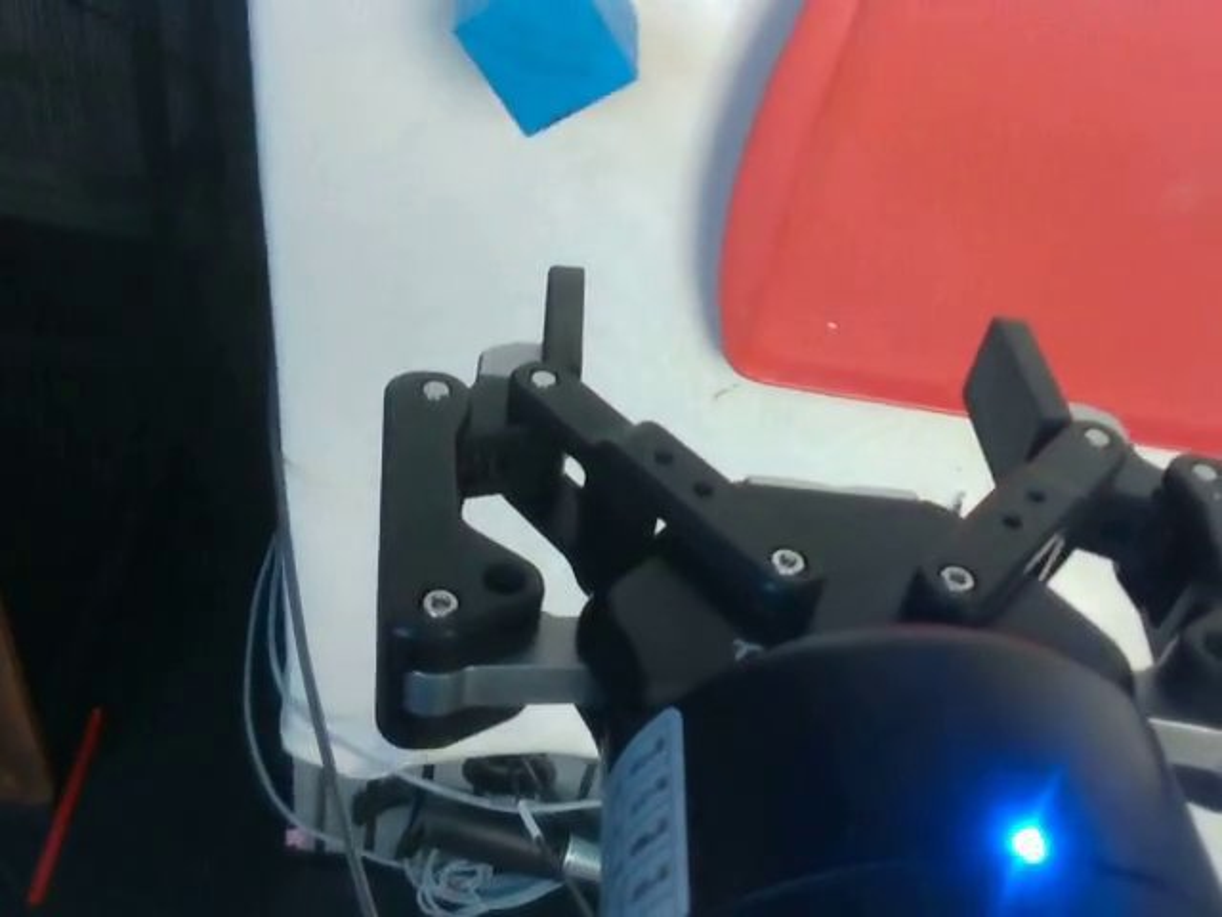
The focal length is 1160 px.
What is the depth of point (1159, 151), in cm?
49.4
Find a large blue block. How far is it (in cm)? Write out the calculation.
Position in the image: (547, 58)
Endpoints: (478, 67), (638, 67)
Apparent size = 638 - 478 = 160 px
Actual size: about 5.8 cm
Depth = focal length * actual size / apparent size = 1160 * 5.8 / 160 = 42.0 cm
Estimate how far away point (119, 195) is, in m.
1.23
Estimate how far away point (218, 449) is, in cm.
130.3
